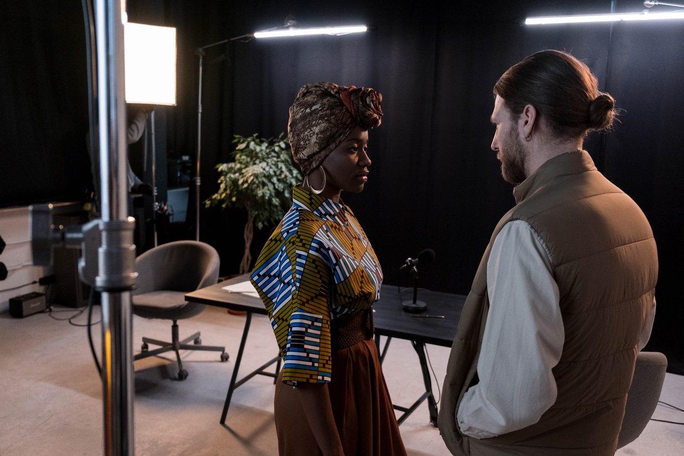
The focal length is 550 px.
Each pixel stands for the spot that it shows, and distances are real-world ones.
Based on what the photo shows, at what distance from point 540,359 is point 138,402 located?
2.77 metres

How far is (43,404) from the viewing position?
10.2 feet

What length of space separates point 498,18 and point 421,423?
308 cm

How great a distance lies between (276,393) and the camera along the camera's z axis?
4.41 ft

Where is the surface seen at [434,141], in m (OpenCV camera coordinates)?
(0.78, -0.73, 4.62)

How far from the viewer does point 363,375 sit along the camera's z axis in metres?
1.44

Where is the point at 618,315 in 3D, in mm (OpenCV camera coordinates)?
(541, 172, 1074)

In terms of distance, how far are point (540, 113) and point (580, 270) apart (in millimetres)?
333

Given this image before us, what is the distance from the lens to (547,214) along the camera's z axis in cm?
102

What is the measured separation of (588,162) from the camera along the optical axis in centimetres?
113

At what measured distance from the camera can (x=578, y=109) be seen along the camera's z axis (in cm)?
110

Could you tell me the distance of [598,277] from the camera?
40.7 inches

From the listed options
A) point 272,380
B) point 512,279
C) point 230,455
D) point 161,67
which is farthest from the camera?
point 161,67

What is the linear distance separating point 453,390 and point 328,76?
4.24 metres

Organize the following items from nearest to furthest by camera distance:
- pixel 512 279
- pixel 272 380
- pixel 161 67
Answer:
pixel 512 279 → pixel 272 380 → pixel 161 67

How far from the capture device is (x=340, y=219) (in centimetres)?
147

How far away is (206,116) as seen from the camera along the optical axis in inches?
220

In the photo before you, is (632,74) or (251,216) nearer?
(632,74)

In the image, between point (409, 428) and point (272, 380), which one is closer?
point (409, 428)

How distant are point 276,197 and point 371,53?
1511 mm

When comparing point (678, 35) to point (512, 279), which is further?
point (678, 35)

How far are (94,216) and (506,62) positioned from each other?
11.4 feet

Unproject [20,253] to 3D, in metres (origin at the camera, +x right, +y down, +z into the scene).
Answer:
(-2.77, 0.22, 4.71)
